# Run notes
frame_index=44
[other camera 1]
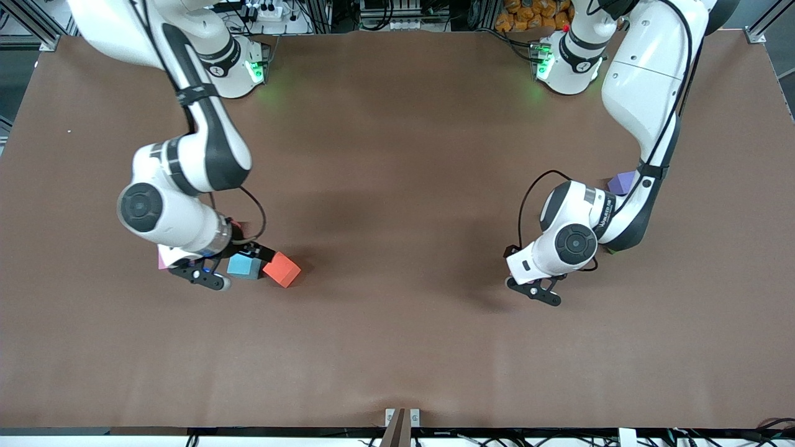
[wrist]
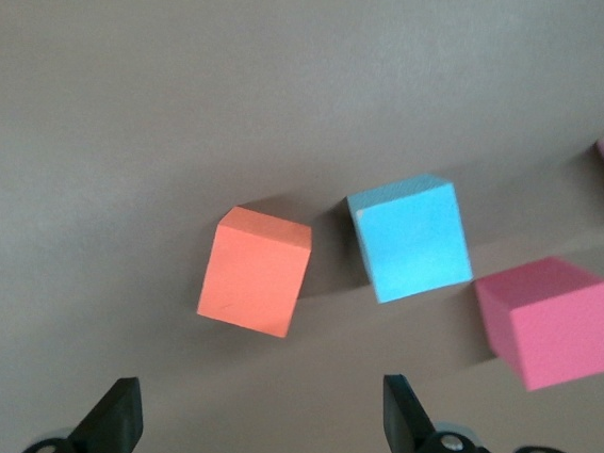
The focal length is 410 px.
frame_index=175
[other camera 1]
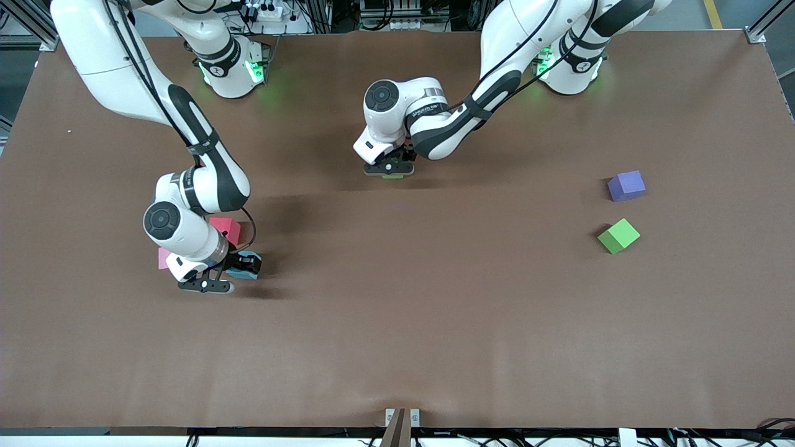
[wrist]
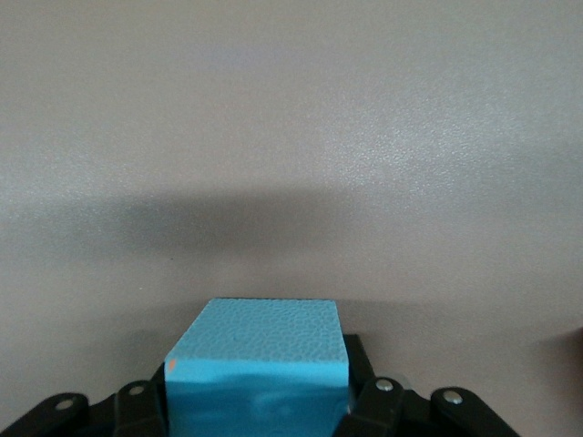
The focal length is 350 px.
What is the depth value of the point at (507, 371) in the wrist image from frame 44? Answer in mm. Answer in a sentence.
Looking through the camera, the point at (507, 371) in the wrist image from frame 44 is about 329 mm away.
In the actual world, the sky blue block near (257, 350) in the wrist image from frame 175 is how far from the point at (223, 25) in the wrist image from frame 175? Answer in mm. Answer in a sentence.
The point at (223, 25) in the wrist image from frame 175 lies at a distance from the sky blue block near (257, 350) in the wrist image from frame 175 of about 136 mm.
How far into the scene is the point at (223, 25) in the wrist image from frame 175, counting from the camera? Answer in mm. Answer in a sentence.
Relative to the camera, the point at (223, 25) in the wrist image from frame 175 sits at a depth of 155 mm.
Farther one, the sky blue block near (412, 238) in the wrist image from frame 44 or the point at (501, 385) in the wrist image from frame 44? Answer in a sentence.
Of the sky blue block near (412, 238) in the wrist image from frame 44 and the point at (501, 385) in the wrist image from frame 44, the one sitting further away is the point at (501, 385) in the wrist image from frame 44.
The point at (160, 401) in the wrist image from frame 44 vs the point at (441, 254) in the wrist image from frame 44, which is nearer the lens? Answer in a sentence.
Weighing the point at (160, 401) in the wrist image from frame 44 against the point at (441, 254) in the wrist image from frame 44 for camera distance, the nearer is the point at (441, 254) in the wrist image from frame 44.
